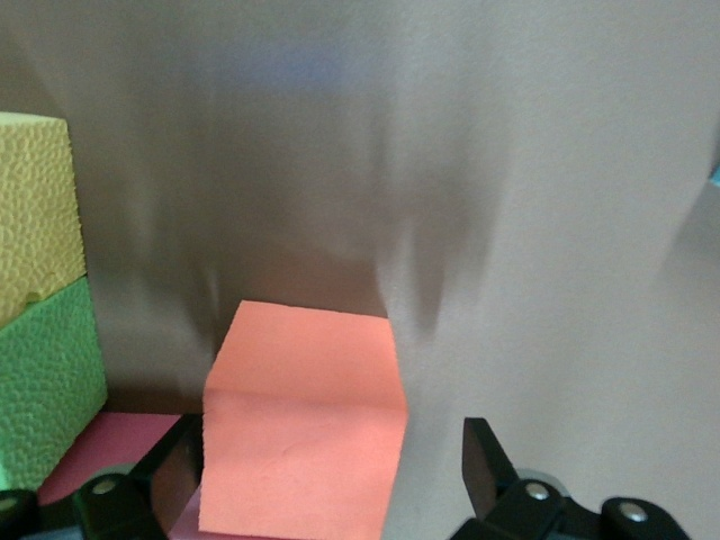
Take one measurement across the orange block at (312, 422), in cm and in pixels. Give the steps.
Actual span ~ 5.8 cm
Edges: (203, 415), (404, 429)
Apparent span = sqrt((404 - 203)**2 + (429 - 415)**2) = 201 px
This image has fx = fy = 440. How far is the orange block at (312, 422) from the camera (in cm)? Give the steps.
Distance = focal length * actual span / apparent span = 440 * 5.8 / 201 = 12.7 cm
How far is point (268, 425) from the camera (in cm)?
12.7
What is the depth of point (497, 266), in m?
0.18
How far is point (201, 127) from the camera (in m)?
0.15
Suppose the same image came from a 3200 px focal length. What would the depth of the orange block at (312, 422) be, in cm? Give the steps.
Distance = focal length * actual span / apparent span = 3200 * 5.8 / 201 = 92.3 cm
